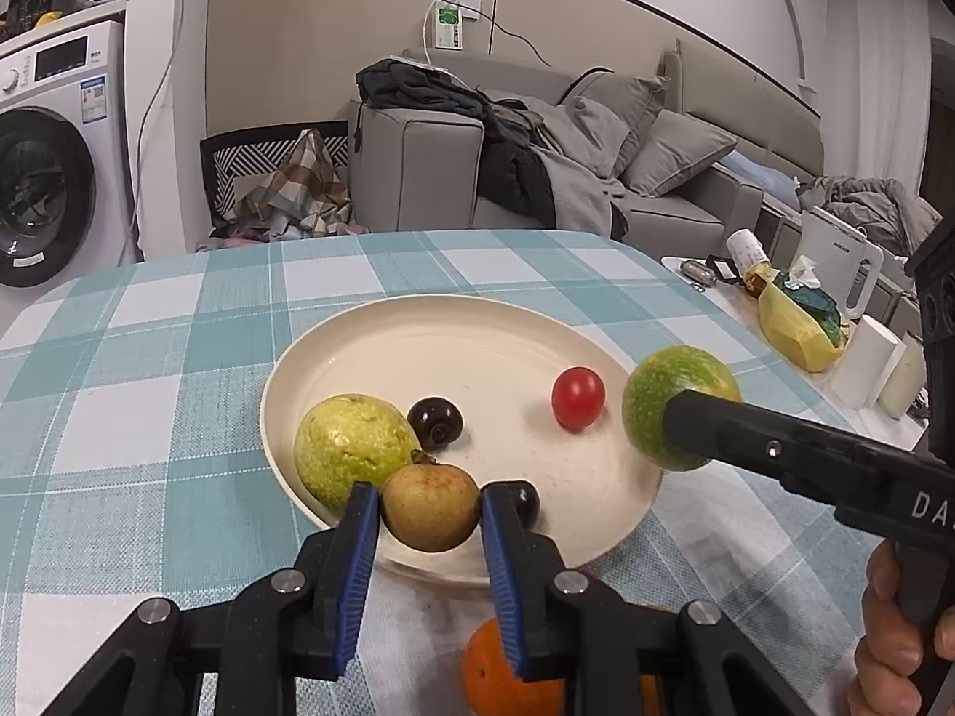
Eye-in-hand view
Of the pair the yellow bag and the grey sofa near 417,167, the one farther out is the grey sofa.
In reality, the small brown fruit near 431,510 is 28 mm wide.
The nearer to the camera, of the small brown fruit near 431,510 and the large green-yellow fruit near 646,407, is the small brown fruit.
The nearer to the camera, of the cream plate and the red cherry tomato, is the red cherry tomato.
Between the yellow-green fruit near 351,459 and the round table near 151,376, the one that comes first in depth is the yellow-green fruit.
